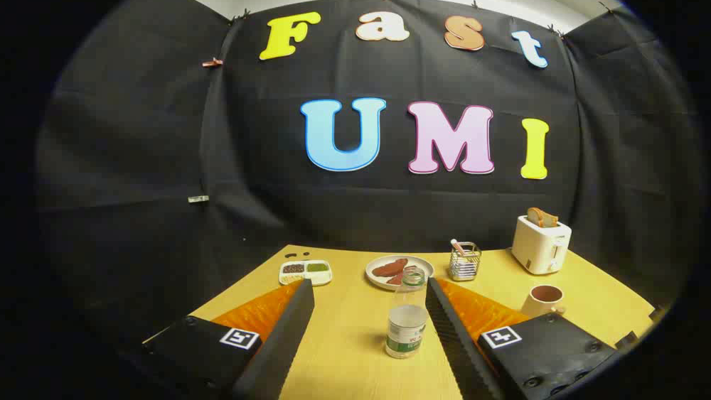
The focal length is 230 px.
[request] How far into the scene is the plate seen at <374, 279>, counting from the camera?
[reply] 618 millimetres
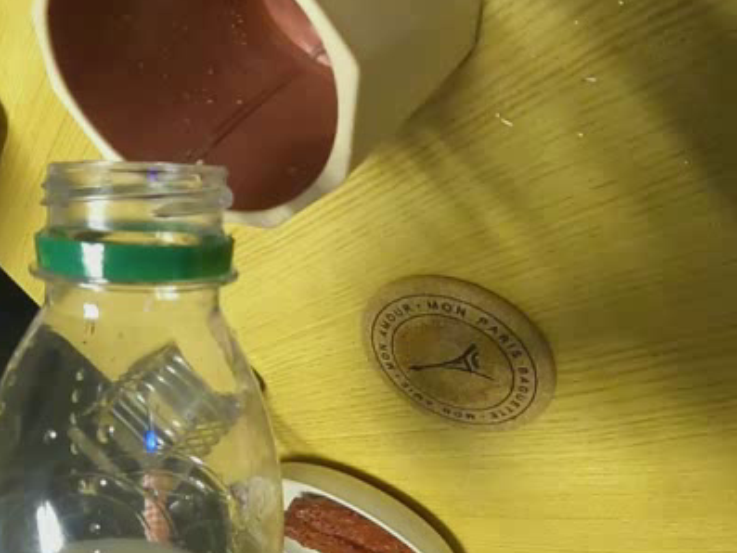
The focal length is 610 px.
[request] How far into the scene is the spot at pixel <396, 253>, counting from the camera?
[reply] 292 millimetres
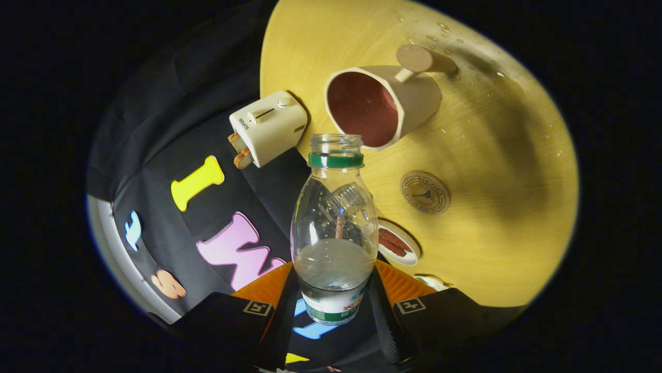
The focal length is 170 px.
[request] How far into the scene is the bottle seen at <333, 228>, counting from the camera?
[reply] 92 millimetres
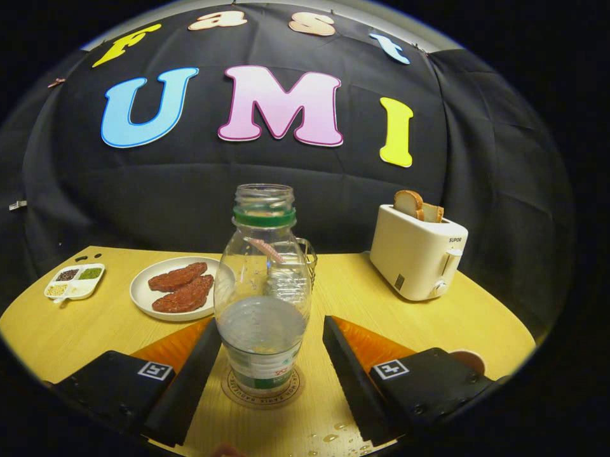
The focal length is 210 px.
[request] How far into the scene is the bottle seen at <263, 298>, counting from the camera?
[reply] 100 millimetres
